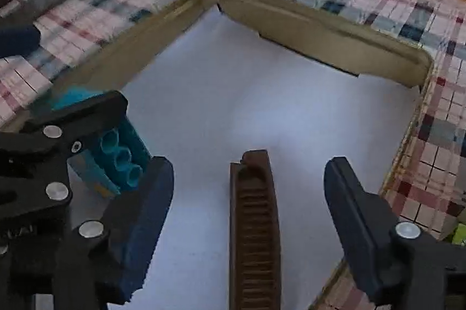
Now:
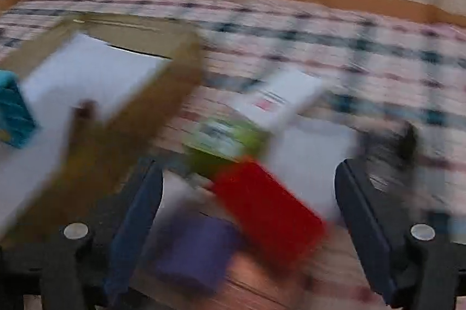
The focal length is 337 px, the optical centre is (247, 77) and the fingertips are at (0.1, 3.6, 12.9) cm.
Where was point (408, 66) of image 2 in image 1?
out of view
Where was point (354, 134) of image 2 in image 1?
out of view
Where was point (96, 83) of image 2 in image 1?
[239, 90]
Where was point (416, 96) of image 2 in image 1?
out of view
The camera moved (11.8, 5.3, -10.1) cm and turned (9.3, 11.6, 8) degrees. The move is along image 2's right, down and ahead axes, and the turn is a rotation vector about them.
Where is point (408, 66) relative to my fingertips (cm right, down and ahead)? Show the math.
Match in image 1: out of view, so can't triangulate
Estimated depth ≈ 32.7 cm
Right of the camera ≈ 17.0 cm
Down from the camera ≈ -1.1 cm
From the fingertips = (right, down, depth) - fingertips = (17.0, -1.1, 32.7) - (0.1, 3.6, 12.9) = (16.9, -4.7, 19.8) cm
Would the fingertips close on that exact spot? no
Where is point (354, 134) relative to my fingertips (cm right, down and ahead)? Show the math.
Match in image 1: out of view, so can't triangulate
Estimated depth ≈ 22.5 cm
Right of the camera ≈ 7.5 cm
Down from the camera ≈ 4.0 cm
From the fingertips = (right, down, depth) - fingertips = (7.5, 4.0, 22.5) - (0.1, 3.6, 12.9) = (7.4, 0.4, 9.6) cm
Would the fingertips close on that exact spot? no
